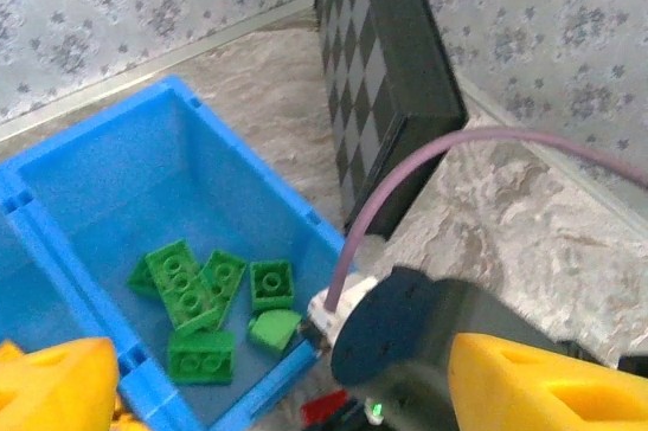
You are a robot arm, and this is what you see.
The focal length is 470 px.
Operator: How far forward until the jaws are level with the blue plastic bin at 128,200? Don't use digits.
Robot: thirty-two centimetres
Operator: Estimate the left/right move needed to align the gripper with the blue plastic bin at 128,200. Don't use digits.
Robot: left: fourteen centimetres
